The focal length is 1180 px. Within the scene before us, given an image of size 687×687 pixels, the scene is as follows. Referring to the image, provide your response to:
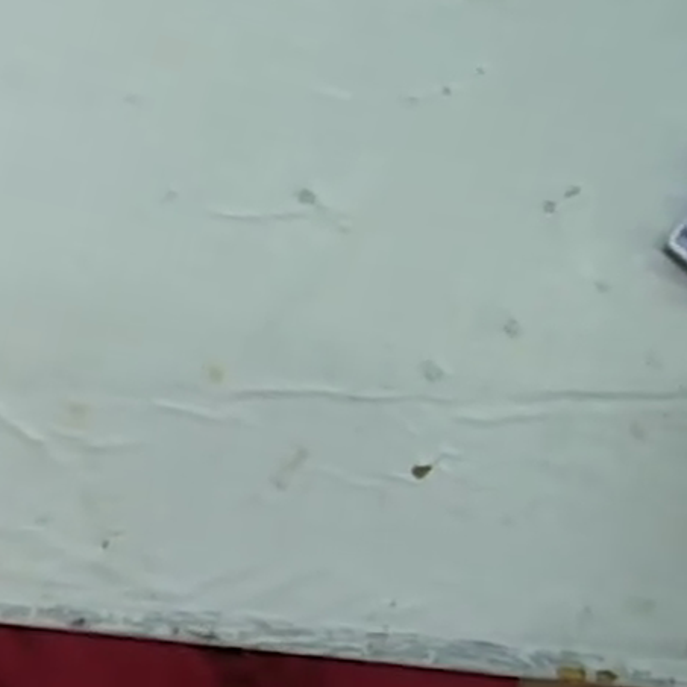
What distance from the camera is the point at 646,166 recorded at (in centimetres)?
26.3

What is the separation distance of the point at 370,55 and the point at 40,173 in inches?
3.00

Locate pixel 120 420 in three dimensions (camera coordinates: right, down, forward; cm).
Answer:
(-4.7, 1.6, 25.7)

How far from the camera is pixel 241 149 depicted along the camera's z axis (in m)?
0.260

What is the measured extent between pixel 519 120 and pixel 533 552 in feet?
0.318

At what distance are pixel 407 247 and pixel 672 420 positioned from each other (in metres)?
0.072

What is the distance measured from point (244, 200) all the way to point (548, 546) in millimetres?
101

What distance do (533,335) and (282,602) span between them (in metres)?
0.080

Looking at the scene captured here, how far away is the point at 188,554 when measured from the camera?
25.7 centimetres

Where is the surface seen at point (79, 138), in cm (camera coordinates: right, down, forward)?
(-5.6, -4.4, 25.7)

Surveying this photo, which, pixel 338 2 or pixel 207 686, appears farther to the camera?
pixel 207 686

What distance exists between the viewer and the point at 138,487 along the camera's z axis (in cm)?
25.7

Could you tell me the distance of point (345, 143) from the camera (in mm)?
262

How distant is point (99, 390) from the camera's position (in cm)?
25.7

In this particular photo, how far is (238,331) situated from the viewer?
259mm

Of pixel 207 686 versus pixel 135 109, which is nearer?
pixel 135 109

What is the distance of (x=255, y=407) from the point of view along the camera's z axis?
0.849 ft

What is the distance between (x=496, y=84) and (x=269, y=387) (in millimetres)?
84

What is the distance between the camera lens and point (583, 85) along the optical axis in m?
0.264

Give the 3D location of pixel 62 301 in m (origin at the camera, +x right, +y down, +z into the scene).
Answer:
(-0.060, -0.009, 0.256)
